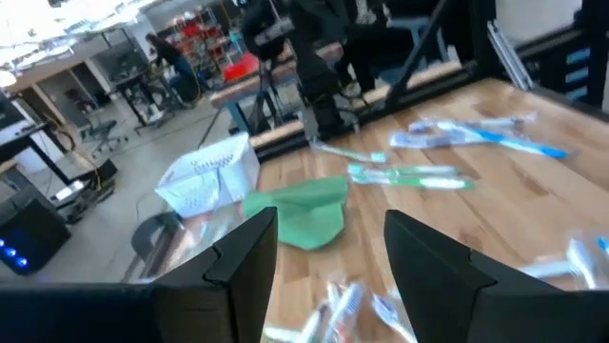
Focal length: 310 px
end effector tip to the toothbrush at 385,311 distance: 23.7 cm
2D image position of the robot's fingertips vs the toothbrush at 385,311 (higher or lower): Higher
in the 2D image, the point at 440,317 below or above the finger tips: Below
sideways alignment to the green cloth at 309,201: Left by 0.6 cm
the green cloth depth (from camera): 51.2 cm
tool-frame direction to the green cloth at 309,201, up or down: Down
